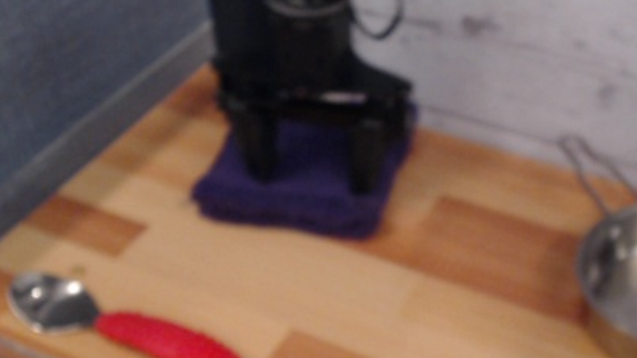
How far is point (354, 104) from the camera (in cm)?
49.5
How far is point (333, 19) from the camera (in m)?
0.448
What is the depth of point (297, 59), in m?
0.465
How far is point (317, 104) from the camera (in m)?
0.493
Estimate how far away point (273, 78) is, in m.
0.475
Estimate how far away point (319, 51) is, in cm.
46.0
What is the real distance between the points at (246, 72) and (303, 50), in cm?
3.6
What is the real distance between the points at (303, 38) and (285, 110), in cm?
4.9
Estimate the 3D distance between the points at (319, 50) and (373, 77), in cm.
3.4
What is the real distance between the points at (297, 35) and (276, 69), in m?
0.031
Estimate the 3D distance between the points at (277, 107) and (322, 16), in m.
0.068
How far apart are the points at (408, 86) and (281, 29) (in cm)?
6.7
